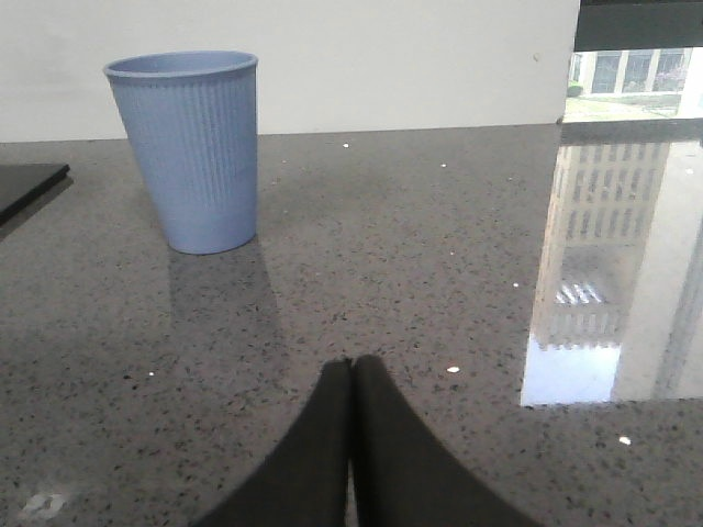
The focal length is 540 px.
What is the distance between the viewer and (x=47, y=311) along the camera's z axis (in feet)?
0.897

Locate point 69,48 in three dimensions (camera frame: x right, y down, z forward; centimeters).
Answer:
(-27.1, -19.3, 51.5)

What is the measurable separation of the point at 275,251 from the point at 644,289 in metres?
0.203

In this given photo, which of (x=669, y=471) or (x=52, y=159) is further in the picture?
(x=52, y=159)

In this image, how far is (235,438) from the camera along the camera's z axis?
0.641 feet

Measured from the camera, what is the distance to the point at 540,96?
548 millimetres

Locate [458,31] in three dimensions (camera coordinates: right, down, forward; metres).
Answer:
(0.098, -0.211, 0.516)

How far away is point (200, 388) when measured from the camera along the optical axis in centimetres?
22.0

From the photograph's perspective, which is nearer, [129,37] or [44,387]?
[44,387]

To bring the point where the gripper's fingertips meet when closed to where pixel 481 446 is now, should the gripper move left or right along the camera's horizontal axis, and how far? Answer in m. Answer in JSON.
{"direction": "right", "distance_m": 0.043}

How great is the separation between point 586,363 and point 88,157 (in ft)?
1.500

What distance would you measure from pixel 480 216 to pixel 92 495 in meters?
0.274

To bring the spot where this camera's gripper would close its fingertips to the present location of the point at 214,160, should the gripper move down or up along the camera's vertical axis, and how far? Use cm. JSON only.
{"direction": "up", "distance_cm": 8.1}

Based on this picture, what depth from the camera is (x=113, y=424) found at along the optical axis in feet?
0.668

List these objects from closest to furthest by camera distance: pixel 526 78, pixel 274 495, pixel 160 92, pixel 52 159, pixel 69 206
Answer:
1. pixel 274 495
2. pixel 160 92
3. pixel 69 206
4. pixel 52 159
5. pixel 526 78

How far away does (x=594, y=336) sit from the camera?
24.4 centimetres

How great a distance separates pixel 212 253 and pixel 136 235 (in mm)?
64

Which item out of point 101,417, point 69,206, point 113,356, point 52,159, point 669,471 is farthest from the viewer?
point 52,159

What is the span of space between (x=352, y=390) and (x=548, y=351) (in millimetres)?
163

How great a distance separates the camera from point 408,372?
0.225 metres

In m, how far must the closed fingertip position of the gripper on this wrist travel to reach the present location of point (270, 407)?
0.101

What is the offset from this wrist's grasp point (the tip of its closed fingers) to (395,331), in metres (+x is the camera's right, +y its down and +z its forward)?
(0.018, 0.005, 0.133)

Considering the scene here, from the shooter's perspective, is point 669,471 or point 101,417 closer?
point 669,471

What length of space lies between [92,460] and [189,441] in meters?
0.032

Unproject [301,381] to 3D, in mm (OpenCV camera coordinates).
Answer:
(-22, 53, 221)

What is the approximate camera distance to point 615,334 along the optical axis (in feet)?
0.806

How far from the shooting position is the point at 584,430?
19.5 centimetres
